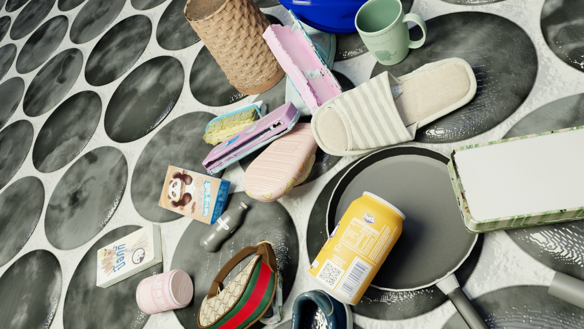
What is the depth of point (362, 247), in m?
0.54
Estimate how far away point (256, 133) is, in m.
0.77
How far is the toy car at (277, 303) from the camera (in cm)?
67.1
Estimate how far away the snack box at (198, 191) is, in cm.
82.6
